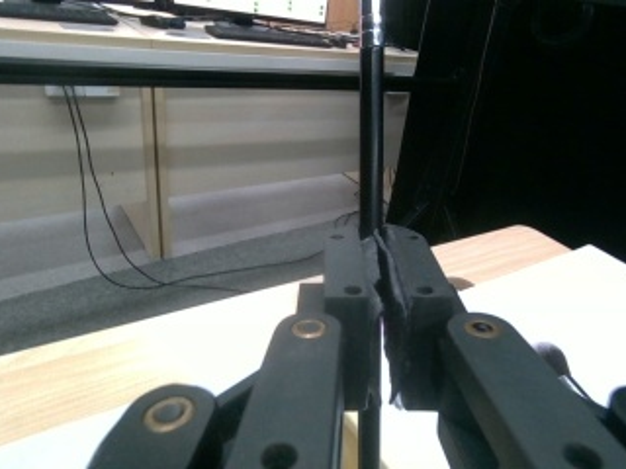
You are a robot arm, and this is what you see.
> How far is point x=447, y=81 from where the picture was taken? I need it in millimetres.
1277 mm from the camera.
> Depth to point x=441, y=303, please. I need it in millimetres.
That's 76 mm.
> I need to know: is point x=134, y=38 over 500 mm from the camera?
yes
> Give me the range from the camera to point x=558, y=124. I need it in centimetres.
116.5 cm.
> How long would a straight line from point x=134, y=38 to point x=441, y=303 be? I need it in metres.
Best guess: 1.229 m.
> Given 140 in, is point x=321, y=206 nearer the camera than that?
yes
